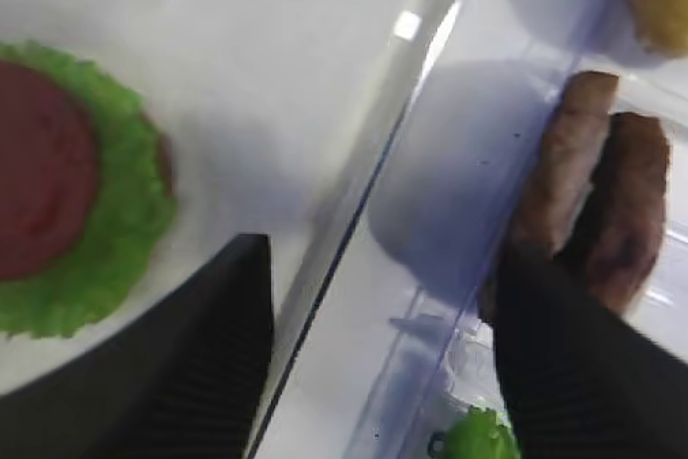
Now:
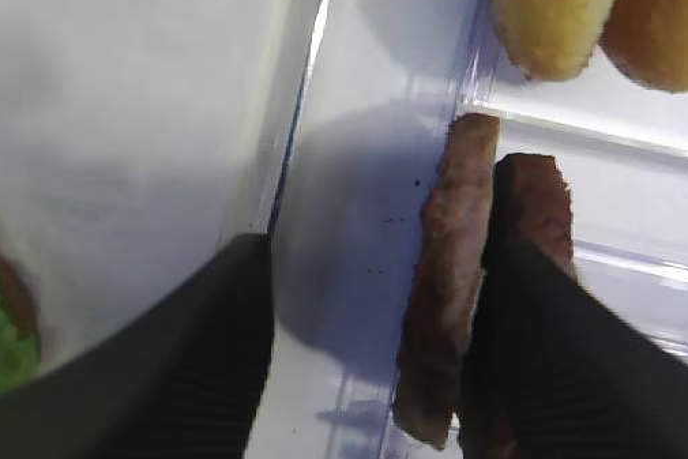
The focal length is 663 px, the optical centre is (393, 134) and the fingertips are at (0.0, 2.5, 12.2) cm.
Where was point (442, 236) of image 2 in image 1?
[562, 150]
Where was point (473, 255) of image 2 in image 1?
[585, 170]
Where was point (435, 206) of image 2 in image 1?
[560, 125]
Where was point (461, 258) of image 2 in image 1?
[575, 169]
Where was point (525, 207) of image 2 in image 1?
[629, 150]
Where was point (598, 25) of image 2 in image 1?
out of view
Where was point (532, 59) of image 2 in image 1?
[660, 30]
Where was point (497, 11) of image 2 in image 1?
out of view
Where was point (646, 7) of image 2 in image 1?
out of view
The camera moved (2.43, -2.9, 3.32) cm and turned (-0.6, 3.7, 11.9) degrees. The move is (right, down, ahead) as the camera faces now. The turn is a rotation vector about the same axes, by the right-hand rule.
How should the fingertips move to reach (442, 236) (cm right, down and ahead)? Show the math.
Same point in image 1: (562, 150)
Lens distortion: small
With the camera's turn undone = (562, 150) rotated by (0.6, -3.7, -11.9) degrees = (516, 113)
Disparity in y = 113 - 236 = -123 px
Pixels from centre = 113 - 134 = -21 px
Depth = (focal length * move down - pixels from centre * move ahead) / disparity = (663 * (-2.9) - (-21) * 3.32) / (-123) = (-1922.7 - (-69.72)) / (-123) = -1852.98 / (-123) = 15.1 cm
Right of the camera = (x - centre x) * depth / focal length = (442 - 393) * 15.1 / 663 = 1.1 cm
Down from the camera = (y - centre y) * depth / focal length = (236 - 134) * 15.1 / 663 = 2.3 cm
From the fingertips = (right, down, depth) - fingertips = (1.1, 2.3, 15.1) - (0.0, 2.5, 12.2) = (1.1, -0.2, 2.9) cm
Is that point where the fingertips would close? no
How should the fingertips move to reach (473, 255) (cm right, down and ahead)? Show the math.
Same point in image 1: (585, 170)
Lens distortion: small
With the camera's turn undone = (585, 170) rotated by (0.6, -3.7, -11.9) degrees = (542, 127)
Disparity in y = 127 - 255 = -128 px
Pixels from centre = 127 - 134 = -7 px
Depth = (focal length * move down - pixels from centre * move ahead) / disparity = (663 * (-2.9) - (-7) * 3.32) / (-128) = (-1922.7 - (-23.24)) / (-128) = -1899.46 / (-128) = 14.8 cm
Right of the camera = (x - centre x) * depth / focal length = (473 - 393) * 14.8 / 663 = 1.8 cm
Down from the camera = (y - centre y) * depth / focal length = (255 - 134) * 14.8 / 663 = 2.7 cm
From the fingertips = (right, down, depth) - fingertips = (1.8, 2.7, 14.8) - (0.0, 2.5, 12.2) = (1.8, 0.2, 2.6) cm
Is that point where the fingertips would close? no
